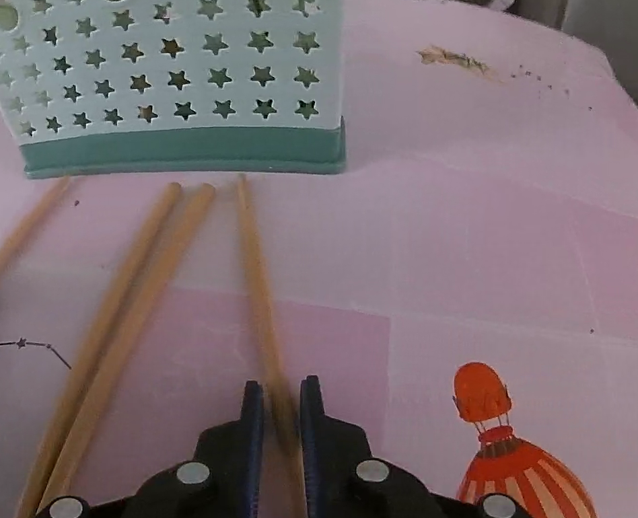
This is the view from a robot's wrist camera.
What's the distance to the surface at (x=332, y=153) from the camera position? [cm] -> 18.8
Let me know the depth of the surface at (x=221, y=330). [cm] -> 14.0
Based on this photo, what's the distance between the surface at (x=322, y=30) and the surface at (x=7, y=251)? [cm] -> 17.4
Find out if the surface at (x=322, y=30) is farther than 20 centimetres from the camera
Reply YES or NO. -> NO
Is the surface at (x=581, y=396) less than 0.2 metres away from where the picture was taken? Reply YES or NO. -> YES
